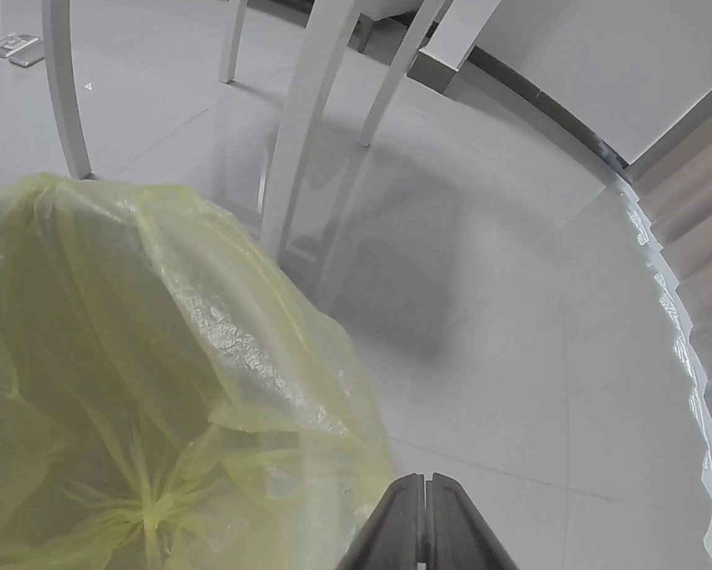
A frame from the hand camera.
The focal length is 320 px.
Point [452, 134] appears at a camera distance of 32 in.
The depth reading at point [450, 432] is 14 in.
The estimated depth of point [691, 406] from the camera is 22 in.
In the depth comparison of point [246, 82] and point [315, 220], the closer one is point [315, 220].
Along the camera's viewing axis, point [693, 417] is 21 in out.
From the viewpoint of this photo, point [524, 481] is 14 in away.
